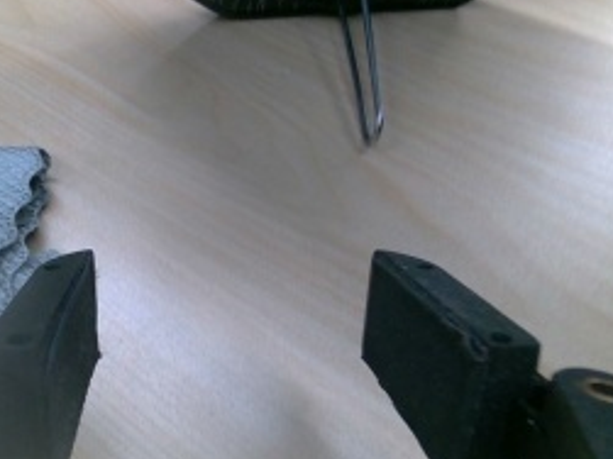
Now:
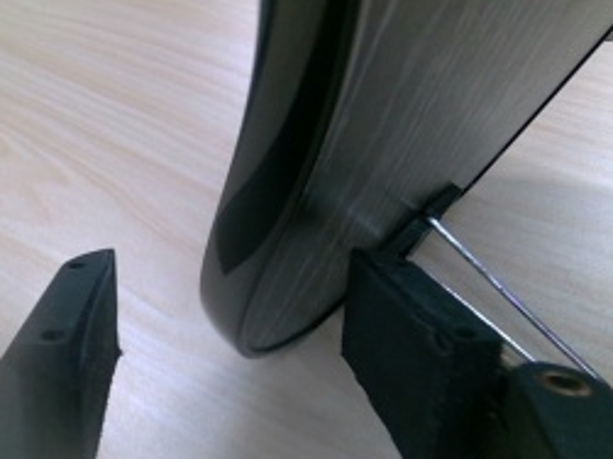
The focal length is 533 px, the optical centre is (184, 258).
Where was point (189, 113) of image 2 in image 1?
out of view
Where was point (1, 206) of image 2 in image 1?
out of view
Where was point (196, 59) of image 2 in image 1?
out of view
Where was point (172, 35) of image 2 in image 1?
out of view
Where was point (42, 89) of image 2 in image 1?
out of view
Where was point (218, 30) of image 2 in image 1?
out of view
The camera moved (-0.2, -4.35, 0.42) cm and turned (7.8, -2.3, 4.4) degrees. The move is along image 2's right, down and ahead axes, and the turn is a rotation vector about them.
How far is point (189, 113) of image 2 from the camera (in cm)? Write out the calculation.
Match in image 1: out of view, so can't triangulate
Estimated depth ≈ 25.9 cm
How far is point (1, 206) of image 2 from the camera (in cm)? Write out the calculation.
Match in image 1: out of view, so can't triangulate
Estimated depth ≈ 22.8 cm
